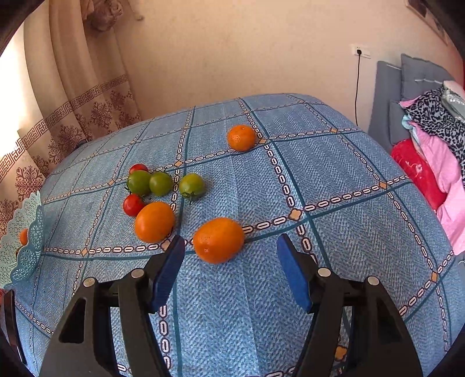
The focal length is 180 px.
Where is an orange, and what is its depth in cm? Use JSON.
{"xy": [218, 240], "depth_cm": 12.8}
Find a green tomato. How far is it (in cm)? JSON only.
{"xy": [160, 179], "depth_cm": 19.9}
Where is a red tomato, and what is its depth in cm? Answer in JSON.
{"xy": [133, 203], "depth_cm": 18.3}
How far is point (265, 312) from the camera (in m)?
0.106
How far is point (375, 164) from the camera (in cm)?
18.0
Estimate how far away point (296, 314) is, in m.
0.100
